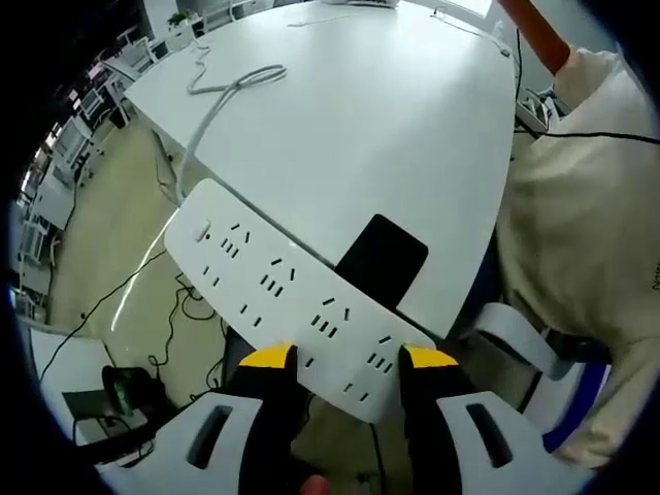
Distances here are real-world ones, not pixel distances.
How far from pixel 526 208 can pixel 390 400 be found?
0.348 meters

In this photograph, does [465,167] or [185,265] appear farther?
[465,167]

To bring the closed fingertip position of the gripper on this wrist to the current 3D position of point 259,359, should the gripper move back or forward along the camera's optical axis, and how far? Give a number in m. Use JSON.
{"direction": "back", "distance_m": 0.041}

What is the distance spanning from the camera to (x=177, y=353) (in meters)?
0.734

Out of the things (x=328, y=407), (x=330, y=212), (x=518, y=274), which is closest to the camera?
(x=330, y=212)

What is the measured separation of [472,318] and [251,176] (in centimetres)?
37.1

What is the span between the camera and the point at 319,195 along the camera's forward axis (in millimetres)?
165

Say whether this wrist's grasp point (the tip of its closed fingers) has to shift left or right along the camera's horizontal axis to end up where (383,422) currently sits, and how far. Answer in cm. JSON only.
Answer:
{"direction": "right", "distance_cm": 2.8}

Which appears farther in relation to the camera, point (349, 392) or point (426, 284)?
point (426, 284)

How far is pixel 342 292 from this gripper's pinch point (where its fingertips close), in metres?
0.024

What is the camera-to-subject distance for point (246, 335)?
0.401ft

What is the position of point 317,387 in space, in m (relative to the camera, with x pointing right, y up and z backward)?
(-0.017, -0.087, -0.114)

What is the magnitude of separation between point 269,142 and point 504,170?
0.259m

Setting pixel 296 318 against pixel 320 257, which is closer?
pixel 296 318

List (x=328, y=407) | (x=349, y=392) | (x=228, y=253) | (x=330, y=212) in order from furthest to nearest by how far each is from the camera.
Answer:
(x=328, y=407), (x=330, y=212), (x=228, y=253), (x=349, y=392)

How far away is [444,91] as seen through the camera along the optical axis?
0.766 ft

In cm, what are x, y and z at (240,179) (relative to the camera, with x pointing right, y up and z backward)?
(-9.0, 5.9, -16.7)

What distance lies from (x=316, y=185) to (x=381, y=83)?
0.192m

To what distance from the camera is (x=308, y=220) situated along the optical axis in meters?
0.158

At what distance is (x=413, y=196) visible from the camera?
0.555 ft

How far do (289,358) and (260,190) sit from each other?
0.131 m

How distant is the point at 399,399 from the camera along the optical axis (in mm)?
112

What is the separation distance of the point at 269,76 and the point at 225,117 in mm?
91

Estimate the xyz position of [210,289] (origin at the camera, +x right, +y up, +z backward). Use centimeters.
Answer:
(-9.4, -2.9, -12.9)

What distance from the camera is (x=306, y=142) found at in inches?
7.14

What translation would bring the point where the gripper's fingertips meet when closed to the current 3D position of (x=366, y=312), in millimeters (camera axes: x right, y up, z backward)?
(16, 11, -3)

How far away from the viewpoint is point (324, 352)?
0.395 ft
